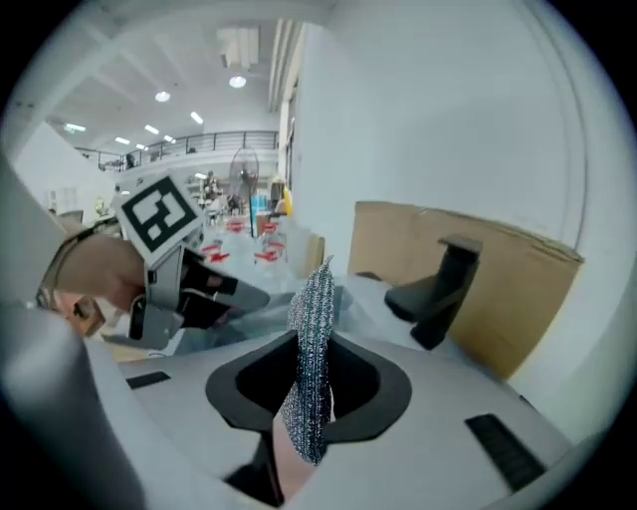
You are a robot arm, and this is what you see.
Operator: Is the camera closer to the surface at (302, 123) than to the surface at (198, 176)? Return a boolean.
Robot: True
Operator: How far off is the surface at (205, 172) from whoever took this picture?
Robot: Approx. 4.4m
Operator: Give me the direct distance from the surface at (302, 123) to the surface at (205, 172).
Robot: Approx. 5.2m
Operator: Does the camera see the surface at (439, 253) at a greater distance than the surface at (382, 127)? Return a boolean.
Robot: False
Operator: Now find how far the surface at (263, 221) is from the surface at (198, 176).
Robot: Approx. 4.4m
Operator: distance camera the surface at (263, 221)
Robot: Approx. 2.3m
